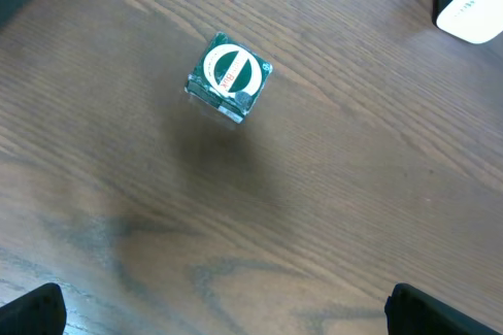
I need the distance from the fingertips to the green packet at pixel column 231, row 72. Answer in inches. Answer in a sentence.
The distance from the fingertips to the green packet at pixel column 231, row 72 is 9.9 inches.

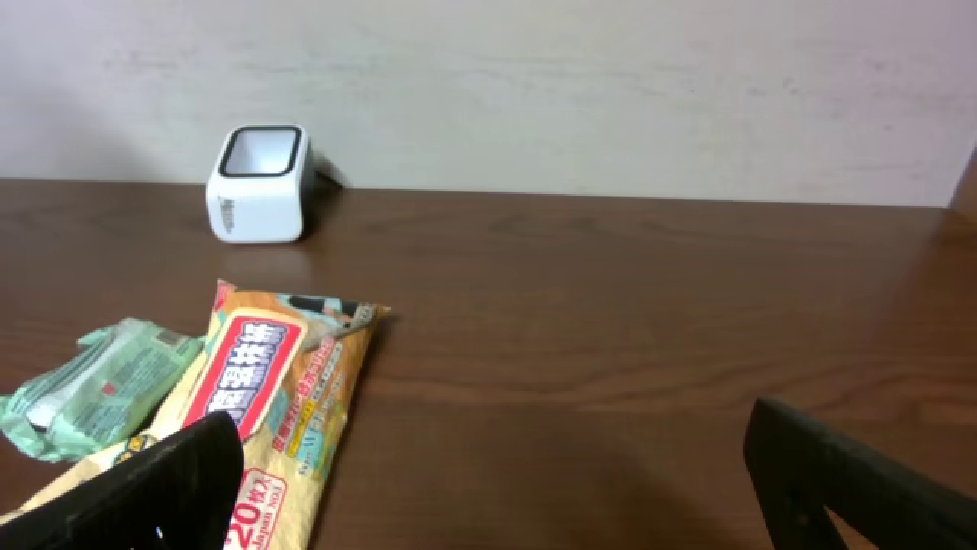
I need the distance from the fingertips to the packet at pixel column 272, row 373. Answer in inches. Answer in a sentence.
The distance from the fingertips to the packet at pixel column 272, row 373 is 8.3 inches.

